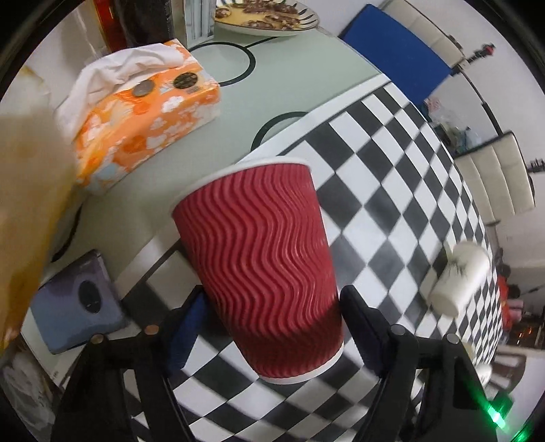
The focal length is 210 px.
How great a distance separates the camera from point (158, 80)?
0.387ft

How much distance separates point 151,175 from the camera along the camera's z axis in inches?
6.43

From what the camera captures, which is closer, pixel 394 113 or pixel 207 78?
pixel 207 78

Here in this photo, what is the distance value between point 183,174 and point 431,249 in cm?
31.2

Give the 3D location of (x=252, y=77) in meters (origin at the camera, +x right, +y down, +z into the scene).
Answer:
(-0.025, -0.180, 0.196)

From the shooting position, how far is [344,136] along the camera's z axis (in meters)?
0.211

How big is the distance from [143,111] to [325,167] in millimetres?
175

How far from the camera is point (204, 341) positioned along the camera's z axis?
0.517ft

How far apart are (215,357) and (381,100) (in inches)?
15.11

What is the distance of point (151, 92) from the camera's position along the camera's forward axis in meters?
0.117

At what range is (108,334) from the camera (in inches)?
5.26

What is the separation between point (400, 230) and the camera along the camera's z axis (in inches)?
8.48

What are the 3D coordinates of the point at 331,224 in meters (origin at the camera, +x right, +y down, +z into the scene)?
(0.056, -0.006, 0.195)

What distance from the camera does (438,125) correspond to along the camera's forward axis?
1.298 m

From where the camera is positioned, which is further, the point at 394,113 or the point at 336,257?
the point at 394,113

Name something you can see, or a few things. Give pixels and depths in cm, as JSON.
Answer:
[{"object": "red ripple cup", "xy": [262, 258], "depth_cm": 8.5}]

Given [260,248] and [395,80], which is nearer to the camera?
[260,248]

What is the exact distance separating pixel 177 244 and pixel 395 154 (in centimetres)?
27.3
